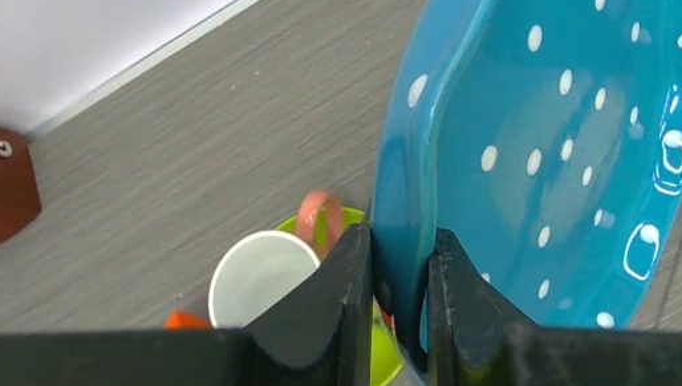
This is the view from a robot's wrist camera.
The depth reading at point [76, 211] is 58cm.
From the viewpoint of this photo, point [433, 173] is 11cm away.
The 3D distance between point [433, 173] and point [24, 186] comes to 58cm.
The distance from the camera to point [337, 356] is 7cm.
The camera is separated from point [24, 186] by 59cm.
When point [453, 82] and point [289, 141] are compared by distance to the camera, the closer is point [453, 82].
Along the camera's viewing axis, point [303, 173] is 50cm out.
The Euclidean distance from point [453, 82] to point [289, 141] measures 41cm.
